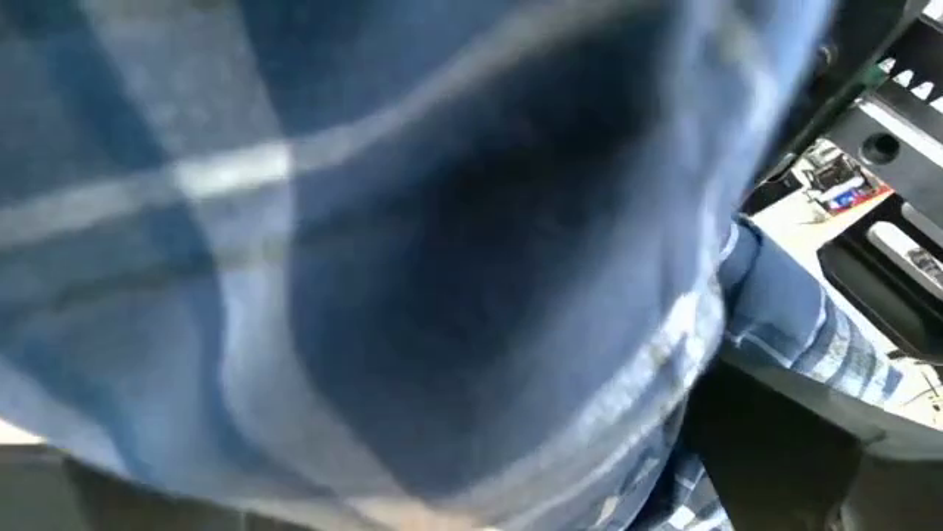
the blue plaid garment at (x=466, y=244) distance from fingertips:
5.5 cm
